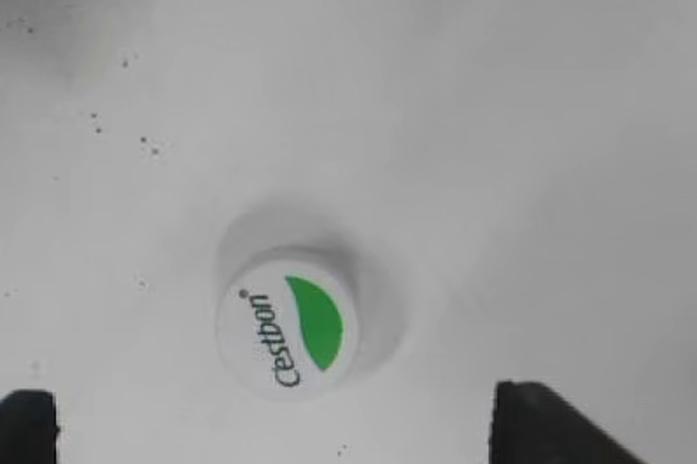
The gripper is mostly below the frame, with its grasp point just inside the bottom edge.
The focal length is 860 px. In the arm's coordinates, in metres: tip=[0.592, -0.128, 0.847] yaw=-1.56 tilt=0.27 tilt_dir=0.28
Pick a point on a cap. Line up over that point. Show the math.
Cap: pixel (289, 321)
Going straight down, the gripper lands at: (290, 352)
Offset right in the picture ≈ 0.000 m
Offset up in the picture ≈ 0.006 m
Picture right, in the arm's axes = (cos(yaw), sin(yaw)) = (cos(-1.56), sin(-1.56)) = (0.011, -1.000)
Picture up, in the arm's axes = (-sin(yaw), cos(yaw)) = (1.000, 0.011)
Move = offset right × picture right + offset up × picture up = 0.000 × (0.011, -1.000) + 0.006 × (1.000, 0.011) = (0.006, 0.000) m
Goal = tip + move = (0.592, -0.128) + (0.006, 0.000) = (0.598, -0.128) m
Distance to move = √(0.006² + 0.000²) = 0.006 m
Lined up to begin with (within 0.02 m)? 0.006 < 0.02, so yes
